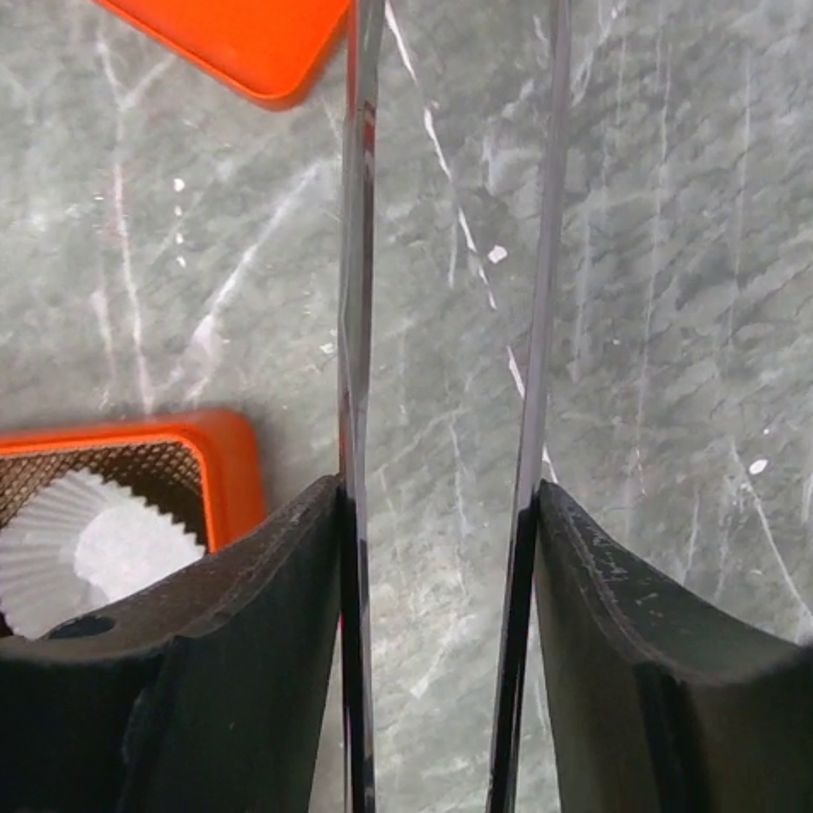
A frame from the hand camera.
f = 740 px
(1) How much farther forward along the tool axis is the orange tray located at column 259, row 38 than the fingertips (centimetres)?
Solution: 20.8
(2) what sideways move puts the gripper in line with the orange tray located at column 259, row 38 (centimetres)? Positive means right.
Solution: -7.8
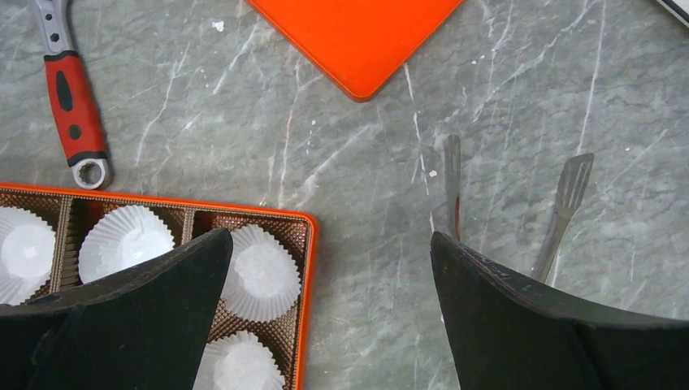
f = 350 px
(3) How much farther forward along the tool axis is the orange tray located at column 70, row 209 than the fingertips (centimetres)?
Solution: 9.3
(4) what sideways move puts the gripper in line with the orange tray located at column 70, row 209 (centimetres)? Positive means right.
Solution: -22.4
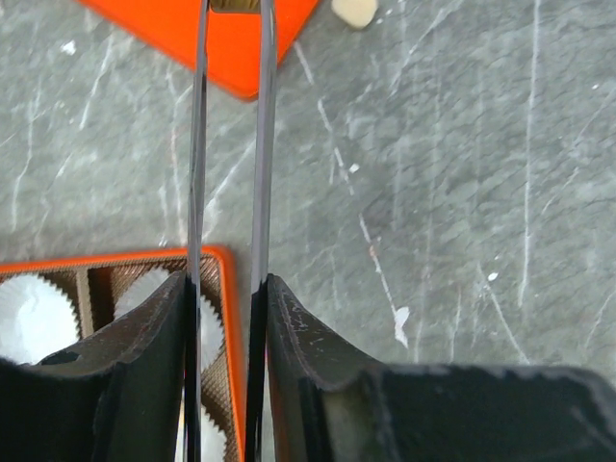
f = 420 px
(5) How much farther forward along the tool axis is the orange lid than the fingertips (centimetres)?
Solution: 27.4
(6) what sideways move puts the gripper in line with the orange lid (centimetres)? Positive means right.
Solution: -7.0
